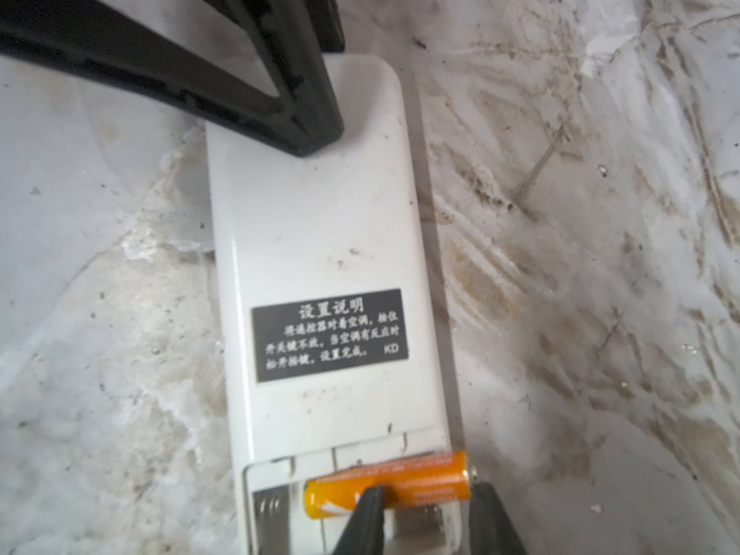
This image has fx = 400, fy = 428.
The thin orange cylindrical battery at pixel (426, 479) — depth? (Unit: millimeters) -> 93 mm
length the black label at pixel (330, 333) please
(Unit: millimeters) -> 36 mm
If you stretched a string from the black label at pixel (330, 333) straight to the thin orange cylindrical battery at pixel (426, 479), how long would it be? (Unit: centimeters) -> 3.9 cm
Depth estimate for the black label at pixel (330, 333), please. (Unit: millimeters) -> 99 mm
